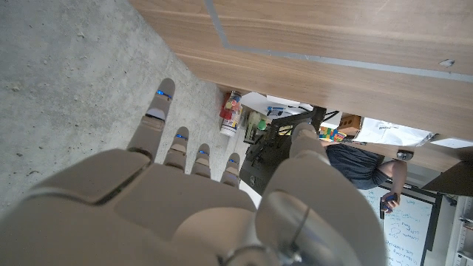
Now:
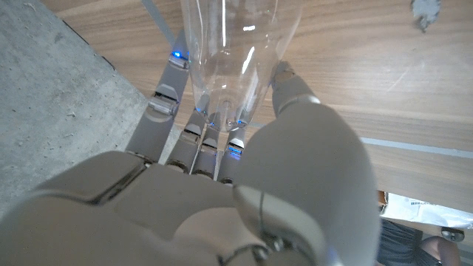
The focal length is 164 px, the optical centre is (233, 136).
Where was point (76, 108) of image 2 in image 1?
[83, 28]
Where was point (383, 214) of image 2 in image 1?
[355, 139]
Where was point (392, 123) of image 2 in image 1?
[377, 45]
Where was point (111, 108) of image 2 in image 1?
[115, 32]
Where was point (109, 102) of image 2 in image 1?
[111, 24]
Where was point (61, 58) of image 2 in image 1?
out of view
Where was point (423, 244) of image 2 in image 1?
[381, 166]
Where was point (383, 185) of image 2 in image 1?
[361, 109]
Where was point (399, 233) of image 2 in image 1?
[365, 158]
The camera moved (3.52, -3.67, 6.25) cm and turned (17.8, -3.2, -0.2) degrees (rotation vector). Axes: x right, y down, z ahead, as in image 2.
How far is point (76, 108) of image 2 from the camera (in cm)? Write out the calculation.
Match in image 1: (83, 28)
Lens distortion: small, but non-square pixels can throw off triangulation
Depth by eye: about 33.1 cm
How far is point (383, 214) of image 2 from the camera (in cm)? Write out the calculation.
Match in image 1: (355, 139)
Lens distortion: small, but non-square pixels can throw off triangulation
Depth by eye: about 61.8 cm
